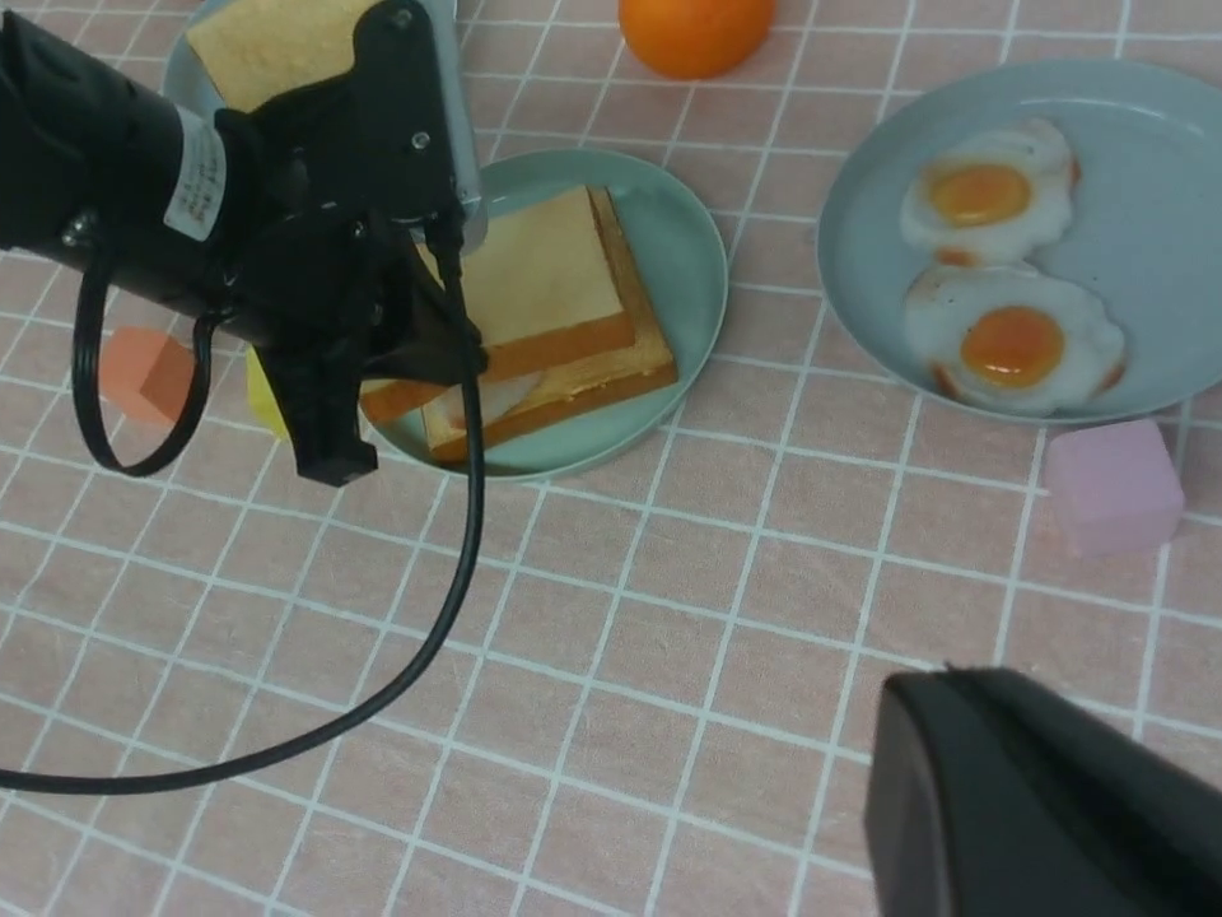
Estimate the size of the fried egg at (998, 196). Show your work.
Real size ≈ 7.6 cm
Edges: (908, 242), (1074, 159)
Size in pixels = √((1074 − 908)² + (242 − 159)²) = 186 px
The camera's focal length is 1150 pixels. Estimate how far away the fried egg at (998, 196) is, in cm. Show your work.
Distance = focal length × real size ÷ size in pixels = 1150 × 7.6 ÷ 186 = 47.0 cm
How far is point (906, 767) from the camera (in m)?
0.095
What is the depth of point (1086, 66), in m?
0.512
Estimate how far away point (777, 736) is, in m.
0.434
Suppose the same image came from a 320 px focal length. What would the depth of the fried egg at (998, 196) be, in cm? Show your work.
Distance = focal length × real size ÷ size in pixels = 320 × 7.6 ÷ 186 = 13.1 cm
